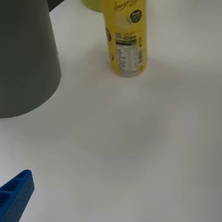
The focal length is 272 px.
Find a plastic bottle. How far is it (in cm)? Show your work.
Location: (125, 9)
Endpoints: (103, 6), (145, 4)
Size in the image = √((145 − 103)² + (6 − 4)²) = 42 px
True size ≈ 5.7 cm
Distance = focal length × true size / size in the image = 272 × 5.7 / 42 = 36.9 cm
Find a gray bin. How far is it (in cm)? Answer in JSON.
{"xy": [3, 16], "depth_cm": 29.3}
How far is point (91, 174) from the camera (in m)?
0.350
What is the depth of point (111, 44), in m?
0.409
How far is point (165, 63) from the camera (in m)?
0.472
